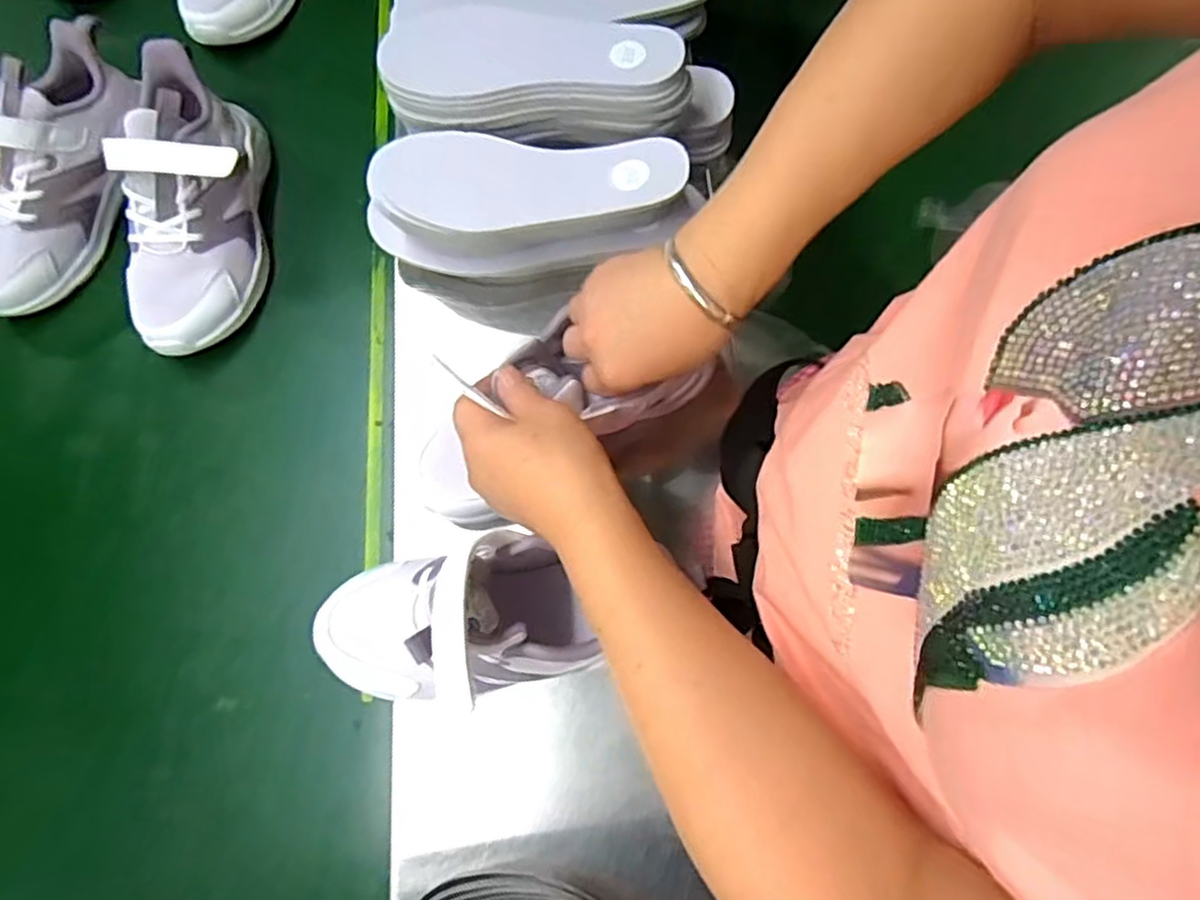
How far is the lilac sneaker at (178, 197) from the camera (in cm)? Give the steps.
Opposite edges: (156, 38), (204, 352)
Actual size parallel to the image plane ≈ 22.3 cm
Apparent size = √((204 - 156)² + (352 - 38)²) = 318 px
Focal length ≈ 690 px
Depth = focal length · actual size / apparent size = 690 · 22.3 / 318 = 48.4 cm
